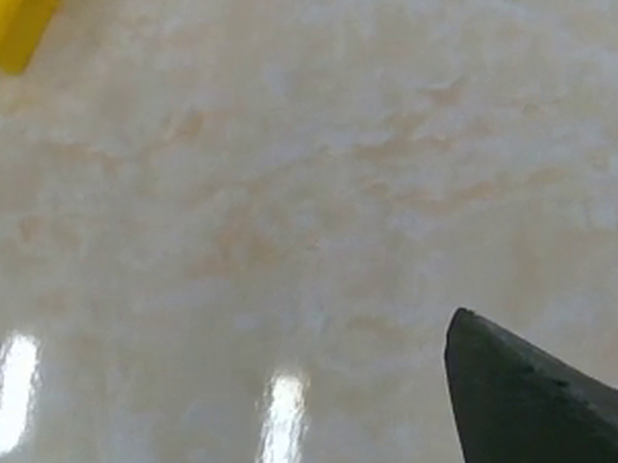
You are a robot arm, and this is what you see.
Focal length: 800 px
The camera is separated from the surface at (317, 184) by 43.1 centimetres.
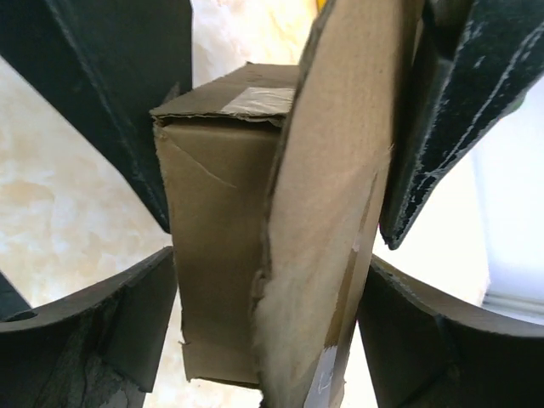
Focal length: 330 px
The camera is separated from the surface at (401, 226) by 8.7 centimetres.
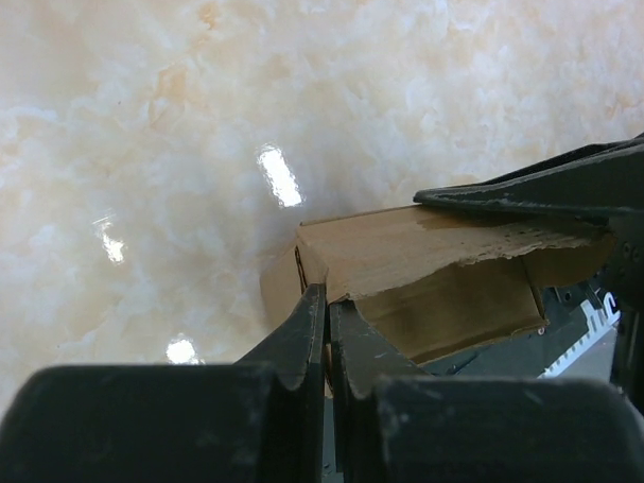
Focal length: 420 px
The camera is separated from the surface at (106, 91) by 22.3 centimetres.
